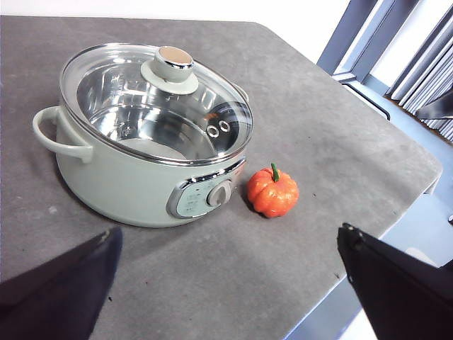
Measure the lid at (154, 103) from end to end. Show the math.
True size ≈ 24.2 cm
Opposite edges: (63, 99), (250, 109)
Size in the image = sqrt((250 - 63)^2 + (109 - 99)^2) = 187 px
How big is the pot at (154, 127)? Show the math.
True size ≈ 23.2 cm
Opposite edges: (60, 82), (233, 187)
Size in the image = sqrt((233 - 60)^2 + (187 - 82)^2) = 202 px
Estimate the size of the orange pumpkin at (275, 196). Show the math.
True size ≈ 7.8 cm
Opposite edges: (254, 174), (289, 210)
Size in the image = sqrt((289 - 254)^2 + (210 - 174)^2) = 50 px
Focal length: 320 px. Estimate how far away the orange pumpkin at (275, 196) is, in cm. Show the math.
Distance from the camera = focal length * true size / size in the image = 320 * 7.8 / 50 = 49.9 cm
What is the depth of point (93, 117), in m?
0.423
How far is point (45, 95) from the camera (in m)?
0.539
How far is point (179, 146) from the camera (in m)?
0.535
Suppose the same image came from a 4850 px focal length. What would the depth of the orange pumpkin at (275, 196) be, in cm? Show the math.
Distance from the camera = focal length * true size / size in the image = 4850 * 7.8 / 50 = 756.6 cm
